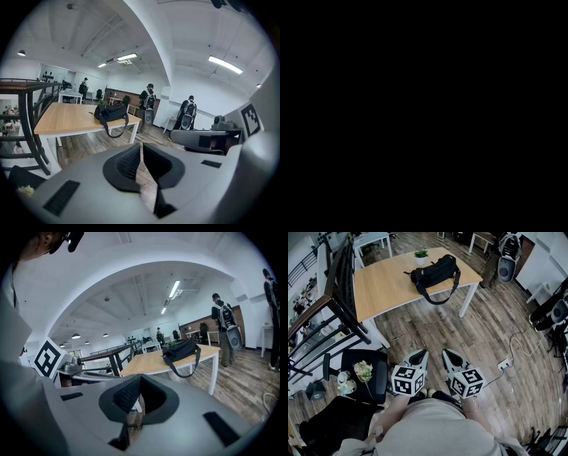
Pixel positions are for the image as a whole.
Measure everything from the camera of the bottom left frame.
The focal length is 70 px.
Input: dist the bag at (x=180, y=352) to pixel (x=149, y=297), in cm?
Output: 412.1 centimetres
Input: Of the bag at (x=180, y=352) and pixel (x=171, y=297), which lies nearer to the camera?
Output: The bag at (x=180, y=352)
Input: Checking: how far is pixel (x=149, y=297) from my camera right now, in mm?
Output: 3590 millimetres
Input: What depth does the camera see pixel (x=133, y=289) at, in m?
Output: 2.646 metres
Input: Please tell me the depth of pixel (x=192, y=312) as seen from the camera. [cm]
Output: 319.8 centimetres
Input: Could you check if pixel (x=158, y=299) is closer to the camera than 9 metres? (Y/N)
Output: Y
